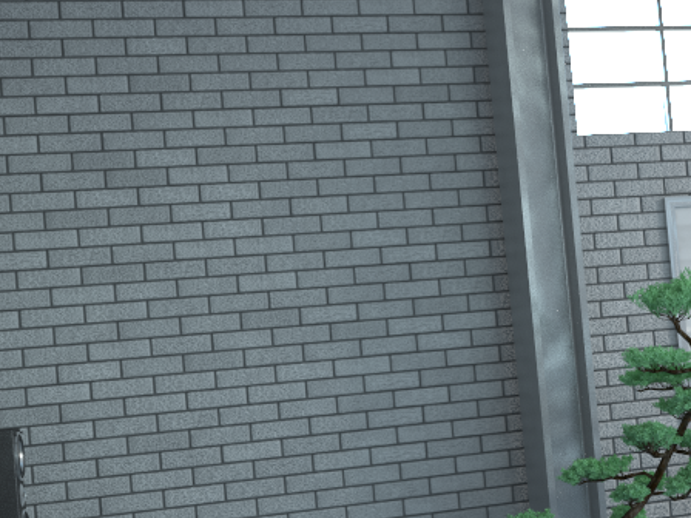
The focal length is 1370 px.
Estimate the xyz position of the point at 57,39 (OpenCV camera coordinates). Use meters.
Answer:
(-1.08, -0.82, 5.19)

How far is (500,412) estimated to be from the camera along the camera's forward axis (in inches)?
219

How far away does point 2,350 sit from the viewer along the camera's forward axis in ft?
16.5

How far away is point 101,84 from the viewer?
17.1 feet

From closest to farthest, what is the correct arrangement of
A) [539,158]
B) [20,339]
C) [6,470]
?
1. [6,470]
2. [20,339]
3. [539,158]

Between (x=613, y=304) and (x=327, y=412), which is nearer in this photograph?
(x=327, y=412)

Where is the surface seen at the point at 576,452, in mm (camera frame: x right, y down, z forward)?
(915, 769, 5392)

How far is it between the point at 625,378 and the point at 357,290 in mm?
1273

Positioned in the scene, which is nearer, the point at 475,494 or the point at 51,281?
the point at 51,281

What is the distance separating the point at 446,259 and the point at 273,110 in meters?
0.92

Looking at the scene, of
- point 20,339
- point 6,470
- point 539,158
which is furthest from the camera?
point 539,158

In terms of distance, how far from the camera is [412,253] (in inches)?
217

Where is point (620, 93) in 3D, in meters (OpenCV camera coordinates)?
(1.22, -0.73, 6.05)

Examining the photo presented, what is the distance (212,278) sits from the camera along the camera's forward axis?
5.27 metres

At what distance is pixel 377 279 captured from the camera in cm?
545

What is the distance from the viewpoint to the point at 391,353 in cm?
544

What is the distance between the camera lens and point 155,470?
5.14 m

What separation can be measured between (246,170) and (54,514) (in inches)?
58.7

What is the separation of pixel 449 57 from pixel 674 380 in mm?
1787

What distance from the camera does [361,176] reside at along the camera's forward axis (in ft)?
18.0

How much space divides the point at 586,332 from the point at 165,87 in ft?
6.21

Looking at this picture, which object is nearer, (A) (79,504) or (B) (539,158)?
(A) (79,504)

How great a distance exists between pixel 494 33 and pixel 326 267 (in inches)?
45.4
